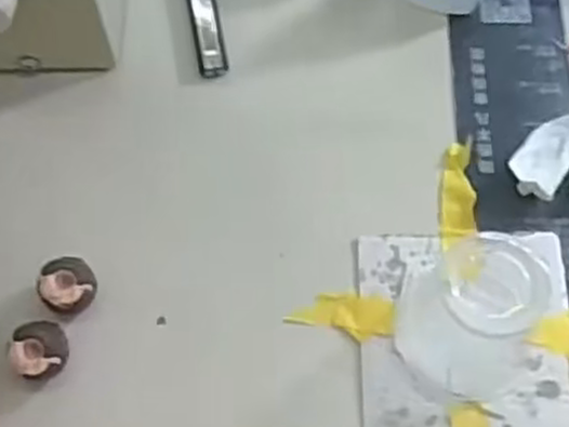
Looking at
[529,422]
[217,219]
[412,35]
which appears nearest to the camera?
[529,422]

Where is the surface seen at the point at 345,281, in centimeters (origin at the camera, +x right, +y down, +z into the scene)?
(2.7, 3.0, 37.6)

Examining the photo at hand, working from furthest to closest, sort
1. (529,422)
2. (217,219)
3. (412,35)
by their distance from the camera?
(412,35), (217,219), (529,422)

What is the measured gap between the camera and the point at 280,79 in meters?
0.426

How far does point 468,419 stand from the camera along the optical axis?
1.138 feet

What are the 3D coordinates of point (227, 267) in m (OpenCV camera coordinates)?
(-0.026, 0.024, 0.381)

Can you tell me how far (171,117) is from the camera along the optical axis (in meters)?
0.417

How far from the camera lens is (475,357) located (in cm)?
35.5

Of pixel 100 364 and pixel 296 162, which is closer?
pixel 100 364

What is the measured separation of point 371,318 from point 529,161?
0.341 feet

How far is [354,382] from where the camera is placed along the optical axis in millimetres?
356

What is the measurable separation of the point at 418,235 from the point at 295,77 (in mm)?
106

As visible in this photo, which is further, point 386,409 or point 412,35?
point 412,35

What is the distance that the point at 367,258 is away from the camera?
37.9 centimetres

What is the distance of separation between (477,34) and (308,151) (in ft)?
0.359

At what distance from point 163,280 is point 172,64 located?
4.63 inches

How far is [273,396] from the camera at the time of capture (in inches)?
14.01

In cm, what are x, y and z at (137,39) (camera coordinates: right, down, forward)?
(-7.7, -9.1, 43.2)

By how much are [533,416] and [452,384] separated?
34 millimetres

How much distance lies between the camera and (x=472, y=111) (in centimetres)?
41.0

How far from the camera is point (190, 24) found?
0.431m

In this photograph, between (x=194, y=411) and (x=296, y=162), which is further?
(x=296, y=162)

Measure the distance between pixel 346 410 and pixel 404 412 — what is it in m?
0.023
